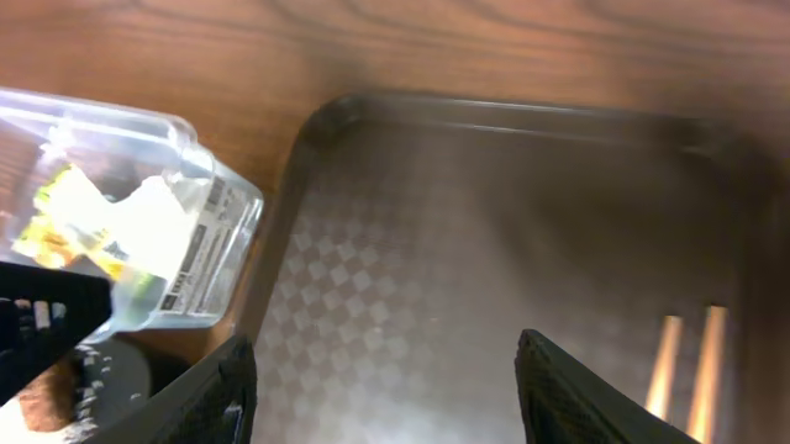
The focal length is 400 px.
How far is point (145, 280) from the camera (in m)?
0.213
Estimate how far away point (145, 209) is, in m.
0.320
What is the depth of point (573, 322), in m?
0.225
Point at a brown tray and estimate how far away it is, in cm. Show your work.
Pixel: (503, 217)
Opposite edges: (280, 268), (779, 268)
Span in the image = 779 − 280 = 499 px
True span ≈ 29.2 cm
Distance from the camera = focal length × true span / span in the image = 400 × 29.2 / 499 = 23.4 cm
